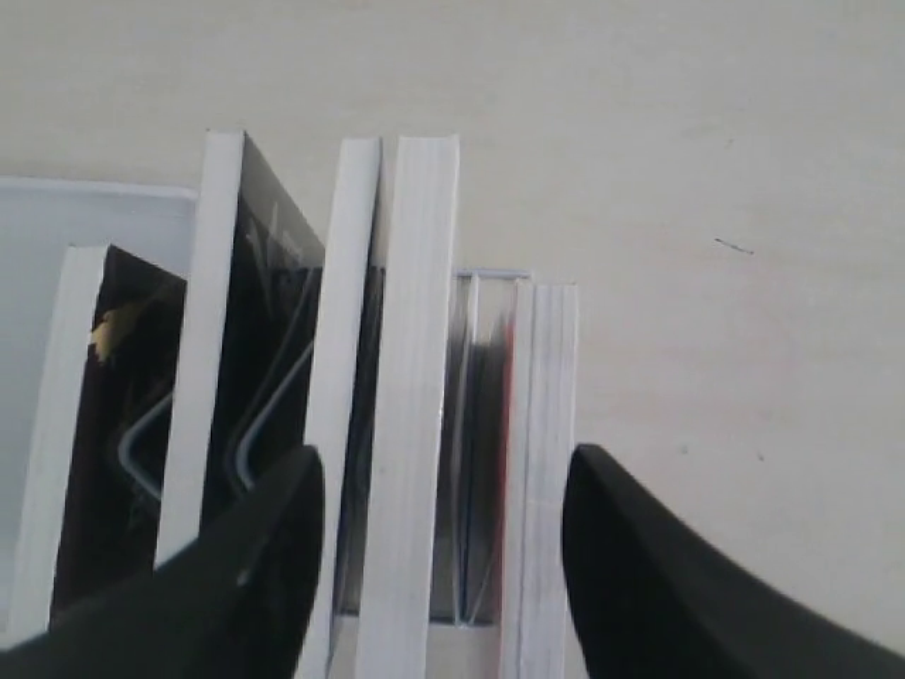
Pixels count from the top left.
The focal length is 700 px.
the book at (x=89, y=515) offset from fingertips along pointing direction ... 0.064 meters
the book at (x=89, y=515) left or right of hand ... Left
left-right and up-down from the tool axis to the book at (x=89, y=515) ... Left 0.099 meters; down 0.051 meters
